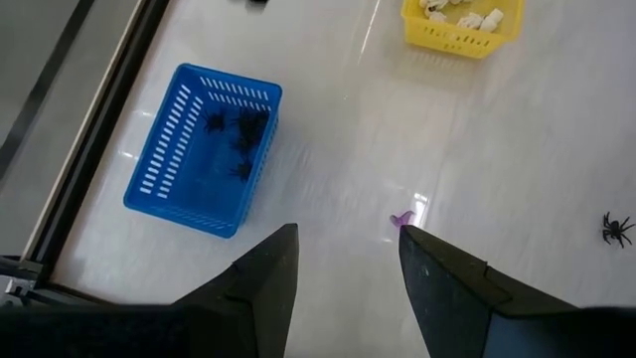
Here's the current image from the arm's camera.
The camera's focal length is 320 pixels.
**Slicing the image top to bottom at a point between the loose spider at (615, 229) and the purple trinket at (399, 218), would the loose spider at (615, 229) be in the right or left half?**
right

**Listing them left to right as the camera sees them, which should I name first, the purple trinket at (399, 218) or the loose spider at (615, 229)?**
the purple trinket

